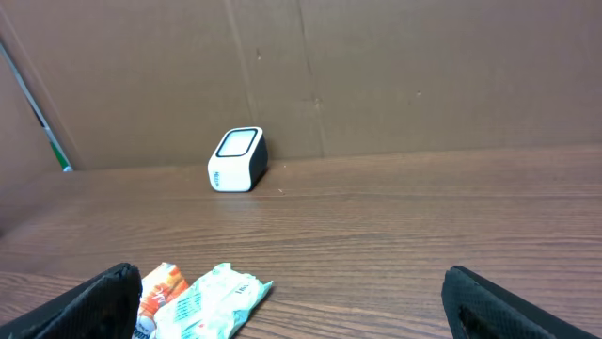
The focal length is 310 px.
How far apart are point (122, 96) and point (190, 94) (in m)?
0.212

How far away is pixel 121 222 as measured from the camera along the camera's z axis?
55.7 centimetres

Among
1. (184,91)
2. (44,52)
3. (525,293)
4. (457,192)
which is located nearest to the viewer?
(525,293)

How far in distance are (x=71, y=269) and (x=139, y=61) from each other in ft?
1.564

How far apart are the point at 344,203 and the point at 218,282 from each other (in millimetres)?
228

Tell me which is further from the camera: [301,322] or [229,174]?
[229,174]

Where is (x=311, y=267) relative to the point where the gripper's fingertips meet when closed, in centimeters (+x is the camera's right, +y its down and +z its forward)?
(1.6, 8.5, 27.0)

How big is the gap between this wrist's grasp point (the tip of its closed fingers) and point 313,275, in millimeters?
274

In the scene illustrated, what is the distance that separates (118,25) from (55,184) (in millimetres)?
484

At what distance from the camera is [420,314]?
0.283 meters

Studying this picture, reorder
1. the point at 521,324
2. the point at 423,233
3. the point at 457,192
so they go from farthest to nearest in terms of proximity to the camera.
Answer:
the point at 457,192
the point at 423,233
the point at 521,324

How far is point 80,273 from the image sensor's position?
0.438 m

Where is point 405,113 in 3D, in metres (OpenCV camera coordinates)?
(0.204, -0.103, 0.578)

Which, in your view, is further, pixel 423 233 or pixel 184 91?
pixel 184 91

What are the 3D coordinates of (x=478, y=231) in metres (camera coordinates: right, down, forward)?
(0.219, 0.077, 0.368)

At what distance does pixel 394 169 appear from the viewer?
1.824ft

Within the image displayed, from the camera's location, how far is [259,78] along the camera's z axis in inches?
24.97

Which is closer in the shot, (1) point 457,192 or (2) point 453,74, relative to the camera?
(1) point 457,192

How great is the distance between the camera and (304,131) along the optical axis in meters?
0.656

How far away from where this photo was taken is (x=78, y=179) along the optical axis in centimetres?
83.8

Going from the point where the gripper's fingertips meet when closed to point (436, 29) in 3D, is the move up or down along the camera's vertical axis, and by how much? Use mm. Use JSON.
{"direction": "up", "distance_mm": 265}

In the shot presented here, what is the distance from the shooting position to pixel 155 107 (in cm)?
75.4

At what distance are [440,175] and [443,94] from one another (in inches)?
5.95

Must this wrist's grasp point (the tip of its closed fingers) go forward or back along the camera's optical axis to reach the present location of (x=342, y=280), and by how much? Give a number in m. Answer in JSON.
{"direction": "forward", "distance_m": 0.245}

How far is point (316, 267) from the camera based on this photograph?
1.193 feet

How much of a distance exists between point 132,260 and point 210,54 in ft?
1.408

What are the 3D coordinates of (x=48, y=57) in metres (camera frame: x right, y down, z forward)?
(-0.661, -0.291, 0.799)
